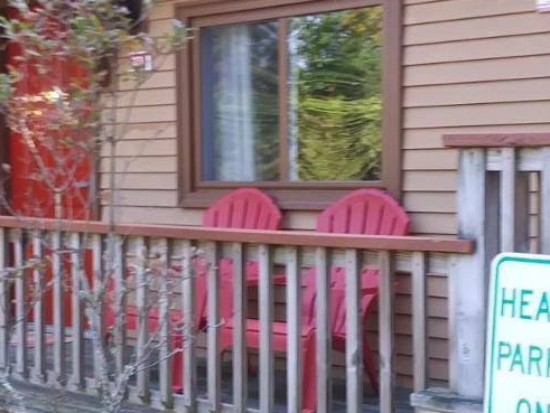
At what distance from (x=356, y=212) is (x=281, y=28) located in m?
1.32

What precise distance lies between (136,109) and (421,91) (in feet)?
6.97

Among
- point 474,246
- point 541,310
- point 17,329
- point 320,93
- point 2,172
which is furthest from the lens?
point 2,172

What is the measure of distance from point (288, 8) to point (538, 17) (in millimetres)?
1607

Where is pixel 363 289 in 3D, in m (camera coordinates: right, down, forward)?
(0.44, 0.42, 5.42)

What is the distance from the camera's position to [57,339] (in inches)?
207

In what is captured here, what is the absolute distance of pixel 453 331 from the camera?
13.0 feet

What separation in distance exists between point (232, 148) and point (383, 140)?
1.20 meters

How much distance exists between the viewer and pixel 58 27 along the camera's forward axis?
4824 millimetres

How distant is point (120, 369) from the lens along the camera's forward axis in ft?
14.7

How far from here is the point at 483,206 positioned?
12.5ft

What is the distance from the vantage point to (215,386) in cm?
469

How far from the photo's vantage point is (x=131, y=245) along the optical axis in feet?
16.4

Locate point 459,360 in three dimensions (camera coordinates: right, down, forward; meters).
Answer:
(0.67, 0.57, 3.94)

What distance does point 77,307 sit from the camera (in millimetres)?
4740

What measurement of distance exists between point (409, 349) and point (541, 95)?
5.21ft

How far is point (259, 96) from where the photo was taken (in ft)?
22.4

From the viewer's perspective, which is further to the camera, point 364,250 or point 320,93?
point 320,93

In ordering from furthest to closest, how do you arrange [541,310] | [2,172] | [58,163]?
[2,172]
[58,163]
[541,310]

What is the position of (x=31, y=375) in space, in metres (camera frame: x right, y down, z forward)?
(-1.28, 0.89, 5.52)

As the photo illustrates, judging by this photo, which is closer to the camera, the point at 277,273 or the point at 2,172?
the point at 277,273

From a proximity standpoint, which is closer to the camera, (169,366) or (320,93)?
(169,366)

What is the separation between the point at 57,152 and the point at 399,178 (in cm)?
217
